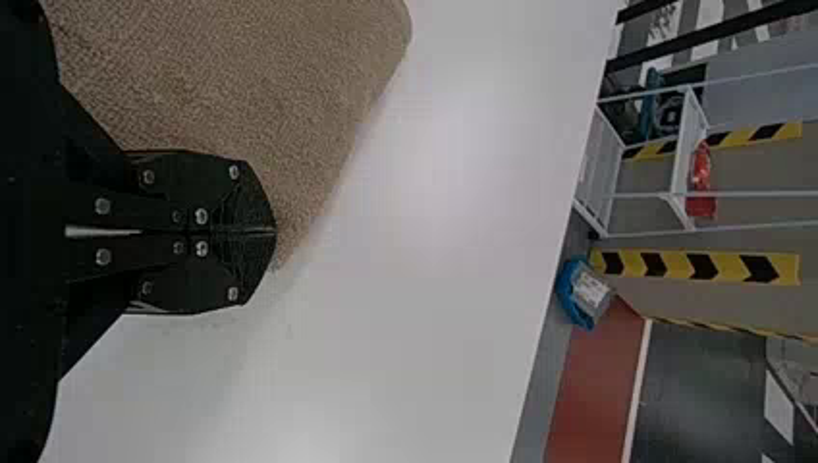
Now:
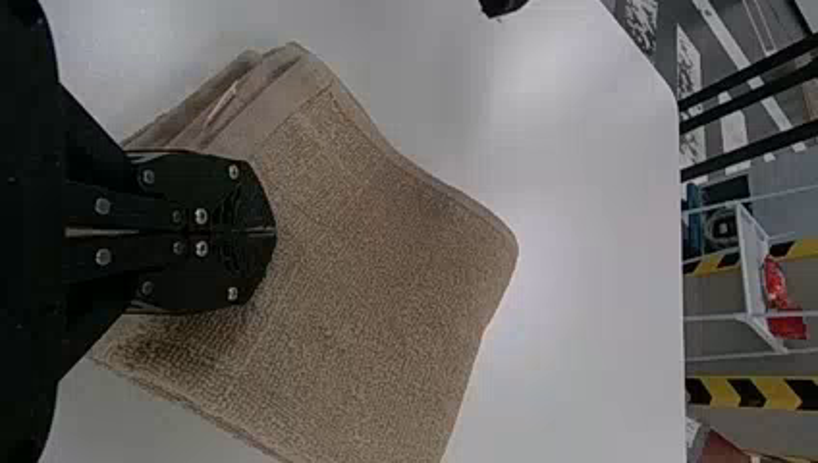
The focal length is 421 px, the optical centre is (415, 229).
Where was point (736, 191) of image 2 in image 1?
[692, 77]
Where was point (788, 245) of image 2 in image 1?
[723, 135]
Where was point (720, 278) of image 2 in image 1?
[656, 163]
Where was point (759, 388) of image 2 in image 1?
[664, 261]
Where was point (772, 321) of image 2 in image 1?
[689, 200]
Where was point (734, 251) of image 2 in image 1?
[675, 138]
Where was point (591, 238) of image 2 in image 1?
[503, 30]
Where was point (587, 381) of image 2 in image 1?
[472, 164]
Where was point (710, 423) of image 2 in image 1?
[618, 289]
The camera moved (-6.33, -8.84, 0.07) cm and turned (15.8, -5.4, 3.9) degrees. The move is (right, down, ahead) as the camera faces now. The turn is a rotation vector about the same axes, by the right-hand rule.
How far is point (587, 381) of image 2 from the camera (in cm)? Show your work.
Match in image 1: (472, 164)
Lens distortion: small
With the camera's turn undone = (472, 164) rotated by (-15.8, 5.4, -3.9) degrees = (512, 276)
Parallax in y = 276 − 381 = -105 px
Pixels from centre = 276 − 229 = 47 px
Depth = (focal length × move down − pixels from centre × move ahead) / parallax = (421 × (-8.84) − 47 × 0.07) / (-105) = (-3721.64 − 3.29) / (-105) = -3724.93 / (-105) = 35.5 cm
